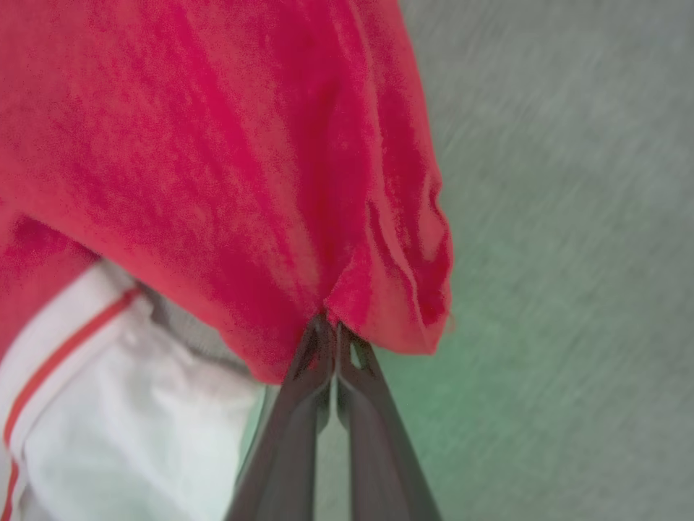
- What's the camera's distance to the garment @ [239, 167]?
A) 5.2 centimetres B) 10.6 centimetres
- B) 10.6 centimetres
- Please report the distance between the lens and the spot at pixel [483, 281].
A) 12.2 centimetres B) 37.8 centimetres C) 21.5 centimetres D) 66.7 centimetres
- A) 12.2 centimetres
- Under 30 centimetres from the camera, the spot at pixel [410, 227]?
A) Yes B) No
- A) Yes
